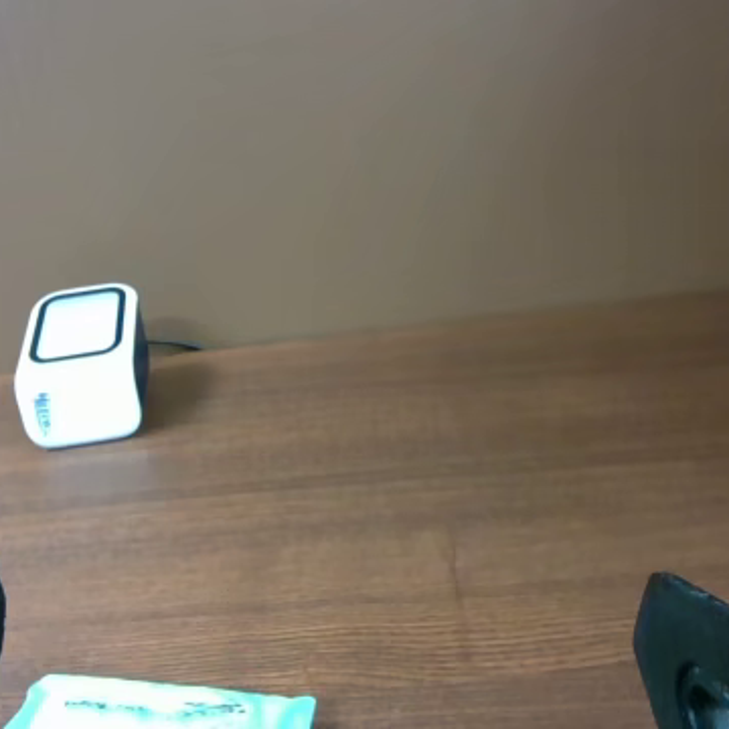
Operator: Hit the white barcode scanner at 86,357 from its right side, as seen in the image: would it move toward the picture's middle?
Robot: no
Operator: For someone behind the camera facing the same way, is the white barcode scanner at 86,357 on their right-hand side?
Robot: no
Operator: Is the gripper's left side, from the camera's view, the side facing the teal packet at 63,691?
Robot: yes
